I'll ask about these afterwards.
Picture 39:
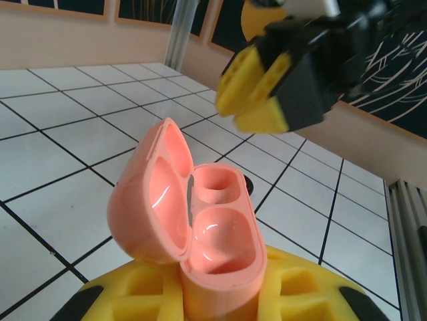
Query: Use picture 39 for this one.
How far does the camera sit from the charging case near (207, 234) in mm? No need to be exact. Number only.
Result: 74
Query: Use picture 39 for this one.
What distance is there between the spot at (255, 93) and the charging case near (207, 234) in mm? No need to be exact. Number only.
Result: 148
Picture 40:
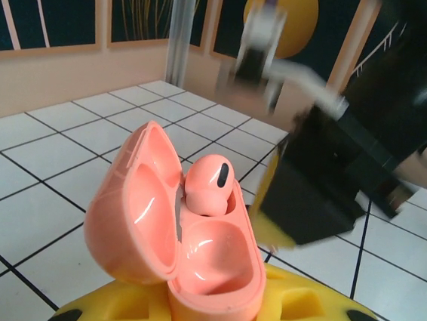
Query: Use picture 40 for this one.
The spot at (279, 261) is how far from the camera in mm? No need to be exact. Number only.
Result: 362
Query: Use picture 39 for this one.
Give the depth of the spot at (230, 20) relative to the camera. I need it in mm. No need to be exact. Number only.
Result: 741
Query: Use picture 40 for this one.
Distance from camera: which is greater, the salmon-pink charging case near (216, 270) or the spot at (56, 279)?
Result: spot at (56, 279)
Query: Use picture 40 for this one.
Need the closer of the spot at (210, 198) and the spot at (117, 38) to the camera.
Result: spot at (210, 198)
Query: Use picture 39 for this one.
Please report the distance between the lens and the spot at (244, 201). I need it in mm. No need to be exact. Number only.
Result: 84
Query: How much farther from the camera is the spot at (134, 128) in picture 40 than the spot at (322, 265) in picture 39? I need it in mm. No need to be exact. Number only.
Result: 254
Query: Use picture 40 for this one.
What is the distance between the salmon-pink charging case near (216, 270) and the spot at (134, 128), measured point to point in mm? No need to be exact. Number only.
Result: 535
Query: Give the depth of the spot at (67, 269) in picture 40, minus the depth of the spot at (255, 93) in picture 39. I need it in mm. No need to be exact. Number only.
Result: 93
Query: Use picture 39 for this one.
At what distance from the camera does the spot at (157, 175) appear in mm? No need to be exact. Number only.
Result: 68
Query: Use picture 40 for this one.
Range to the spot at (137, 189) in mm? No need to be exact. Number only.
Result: 69
